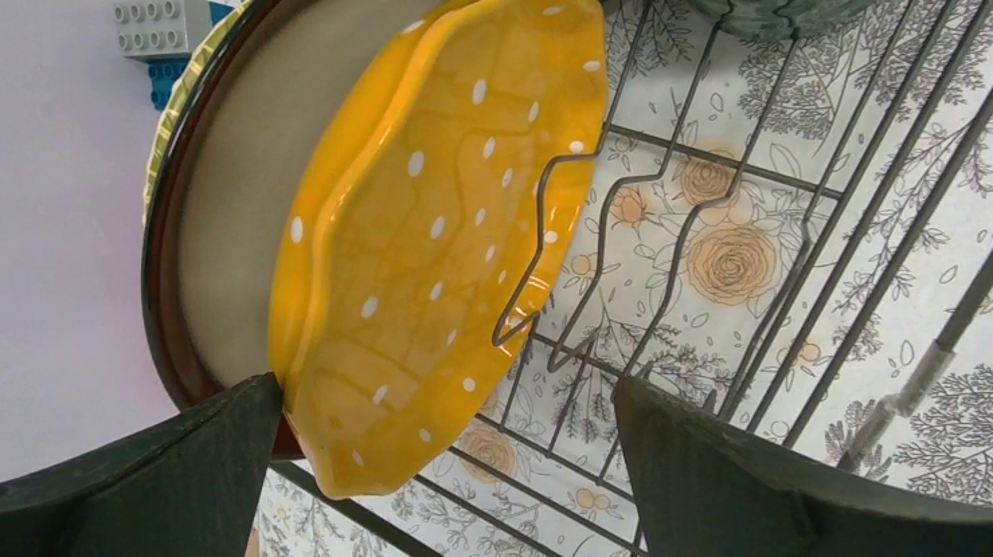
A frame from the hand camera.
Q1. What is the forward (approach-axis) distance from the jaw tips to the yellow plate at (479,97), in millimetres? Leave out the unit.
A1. 92

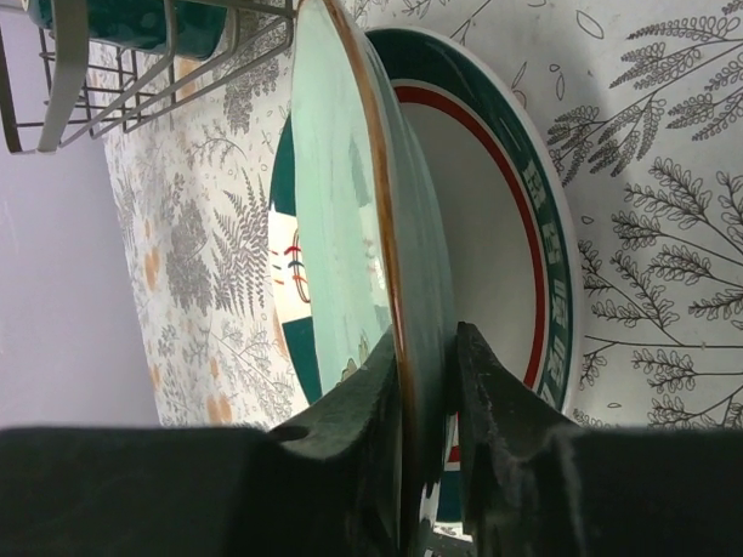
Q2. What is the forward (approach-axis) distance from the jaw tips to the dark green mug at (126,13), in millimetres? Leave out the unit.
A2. 188

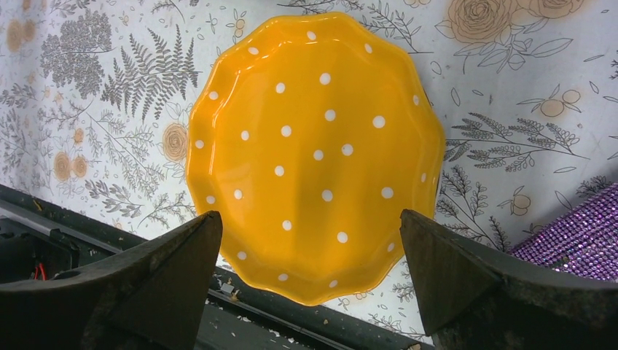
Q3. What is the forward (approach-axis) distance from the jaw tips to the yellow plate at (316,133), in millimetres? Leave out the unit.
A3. 84

